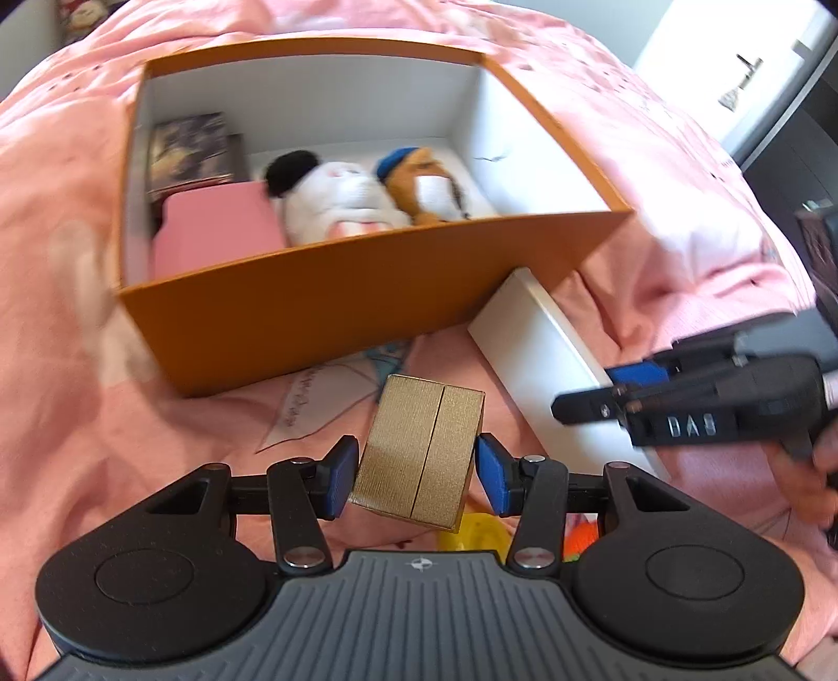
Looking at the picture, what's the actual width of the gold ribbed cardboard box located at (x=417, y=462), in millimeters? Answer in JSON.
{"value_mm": 41}
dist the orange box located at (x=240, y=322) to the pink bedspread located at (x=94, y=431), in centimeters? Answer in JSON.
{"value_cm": 9.4}
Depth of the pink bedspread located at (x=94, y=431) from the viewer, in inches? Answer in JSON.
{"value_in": 5.3}
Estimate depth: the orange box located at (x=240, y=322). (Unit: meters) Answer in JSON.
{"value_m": 0.152}
